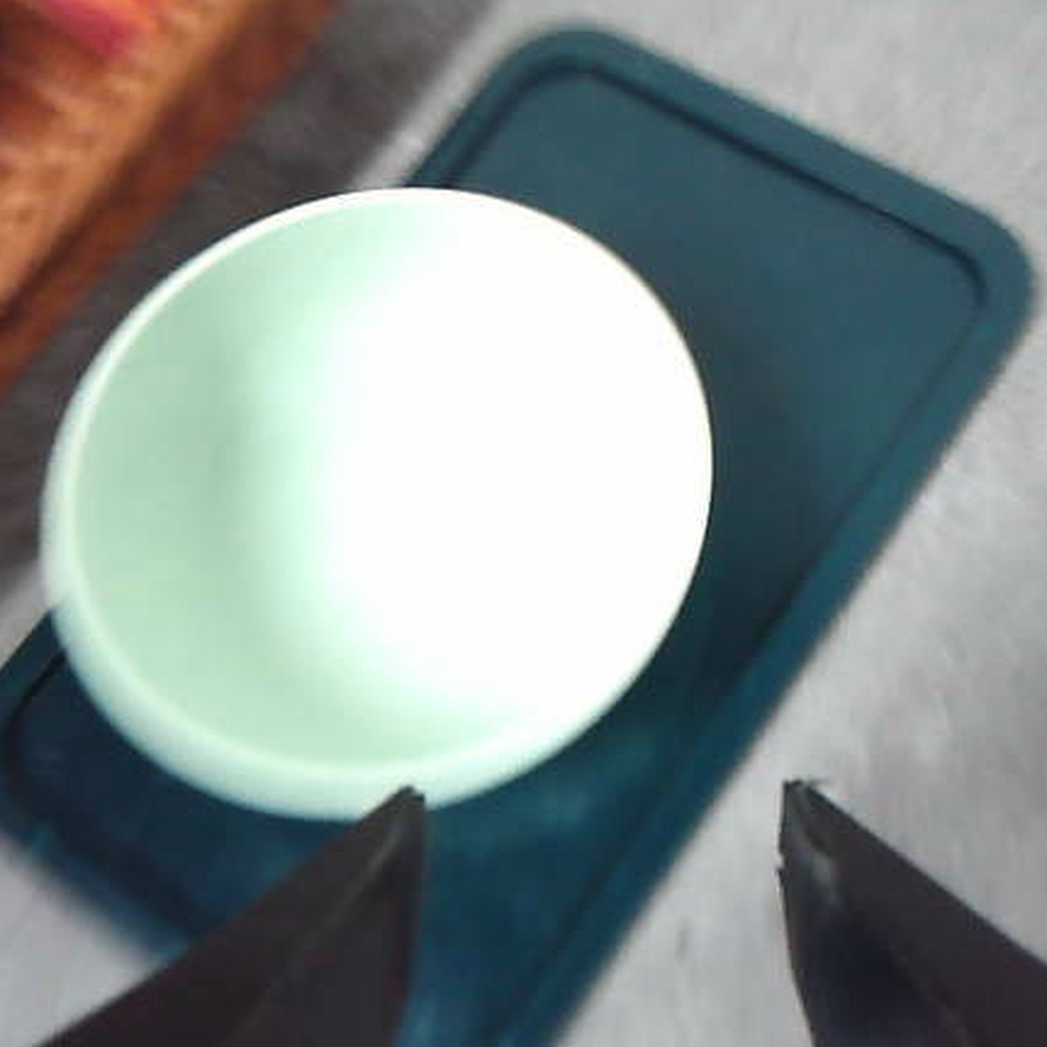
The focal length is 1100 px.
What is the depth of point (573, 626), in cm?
24.9
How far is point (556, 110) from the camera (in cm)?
31.1
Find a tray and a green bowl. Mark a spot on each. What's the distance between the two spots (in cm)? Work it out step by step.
Tray: pixel (850, 305), depth ≈ 28.5 cm
Green bowl: pixel (378, 480), depth ≈ 27.1 cm
Gap in the image plane ≈ 12.8 cm
Depth gap = 28.5 - 27.1 = 1.4 cm
Straight-line distance = √(gap in the image plane² + depth gap²) = √(12.8² + 1.4²) = 12.9 cm
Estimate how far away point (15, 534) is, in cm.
29.0
